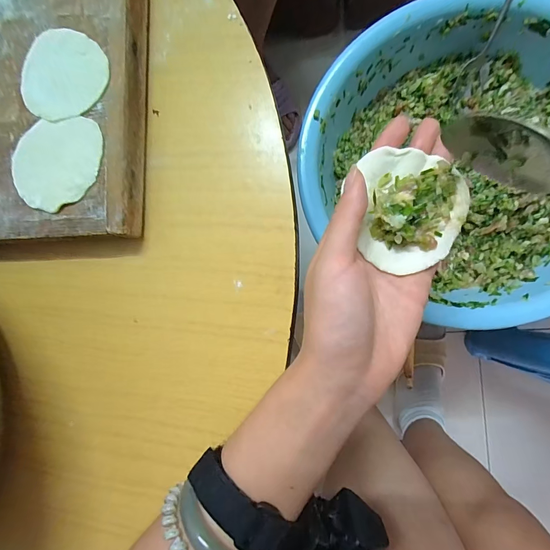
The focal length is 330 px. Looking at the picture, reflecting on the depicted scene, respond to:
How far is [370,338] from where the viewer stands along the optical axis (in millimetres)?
180

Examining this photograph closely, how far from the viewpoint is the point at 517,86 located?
0.379 metres

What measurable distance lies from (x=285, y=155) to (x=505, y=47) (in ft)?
1.042

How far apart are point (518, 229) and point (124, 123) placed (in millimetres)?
430

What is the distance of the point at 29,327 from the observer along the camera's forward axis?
0.286 meters

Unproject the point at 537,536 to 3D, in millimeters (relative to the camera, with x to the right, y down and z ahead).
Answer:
(209, 208, 265)

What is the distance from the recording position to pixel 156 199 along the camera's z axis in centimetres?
26.4

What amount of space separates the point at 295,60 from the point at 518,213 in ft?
1.895

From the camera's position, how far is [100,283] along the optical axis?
0.895 ft

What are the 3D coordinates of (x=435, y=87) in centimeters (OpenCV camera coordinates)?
(18.9, -22.1, 39.2)

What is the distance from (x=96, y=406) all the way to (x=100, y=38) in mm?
284

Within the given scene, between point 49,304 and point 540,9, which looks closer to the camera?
point 49,304

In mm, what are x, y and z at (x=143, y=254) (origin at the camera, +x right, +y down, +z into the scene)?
(-106, -17, 267)

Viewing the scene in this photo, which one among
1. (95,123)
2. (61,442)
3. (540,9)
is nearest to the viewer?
(95,123)

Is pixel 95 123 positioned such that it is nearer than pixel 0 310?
Yes

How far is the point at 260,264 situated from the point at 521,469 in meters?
0.729

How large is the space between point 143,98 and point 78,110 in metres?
0.049

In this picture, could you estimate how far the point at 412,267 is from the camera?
8.22 inches

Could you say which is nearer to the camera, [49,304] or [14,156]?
[14,156]

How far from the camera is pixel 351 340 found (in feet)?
0.559

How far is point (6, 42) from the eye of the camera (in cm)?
26.2

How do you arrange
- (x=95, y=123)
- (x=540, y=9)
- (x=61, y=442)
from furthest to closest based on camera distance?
(x=540, y=9), (x=61, y=442), (x=95, y=123)

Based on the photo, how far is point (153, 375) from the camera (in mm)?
262
